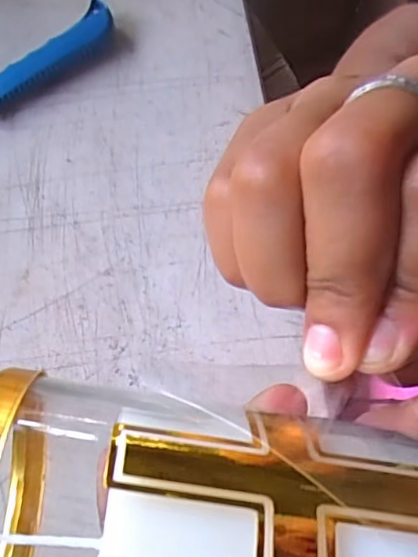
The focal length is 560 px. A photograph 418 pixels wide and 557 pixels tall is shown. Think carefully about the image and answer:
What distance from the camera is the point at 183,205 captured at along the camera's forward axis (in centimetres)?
38.8

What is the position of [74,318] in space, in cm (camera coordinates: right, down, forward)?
(-8.7, 2.7, 34.5)

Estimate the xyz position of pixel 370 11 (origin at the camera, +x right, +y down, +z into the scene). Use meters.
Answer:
(0.193, -0.330, 0.784)

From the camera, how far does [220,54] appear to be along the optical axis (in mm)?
457

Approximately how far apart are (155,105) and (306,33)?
1.381 ft

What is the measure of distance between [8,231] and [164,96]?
0.157m

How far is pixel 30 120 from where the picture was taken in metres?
0.416

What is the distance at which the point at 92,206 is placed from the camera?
1.261ft

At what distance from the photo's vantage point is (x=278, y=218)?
12.5cm

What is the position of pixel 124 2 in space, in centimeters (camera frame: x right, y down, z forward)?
(-7.3, -22.0, 47.3)

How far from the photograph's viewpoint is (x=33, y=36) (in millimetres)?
457

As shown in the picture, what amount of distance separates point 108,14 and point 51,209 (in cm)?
16.9

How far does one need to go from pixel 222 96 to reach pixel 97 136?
0.315 feet

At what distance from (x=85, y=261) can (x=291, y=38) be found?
0.535 metres

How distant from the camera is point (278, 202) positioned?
0.124m

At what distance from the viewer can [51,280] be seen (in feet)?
1.173

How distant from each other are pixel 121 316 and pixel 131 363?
1.28 inches

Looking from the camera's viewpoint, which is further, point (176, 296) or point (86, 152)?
point (86, 152)

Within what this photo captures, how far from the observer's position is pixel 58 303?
0.350 m

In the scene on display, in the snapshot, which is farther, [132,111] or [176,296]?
[132,111]
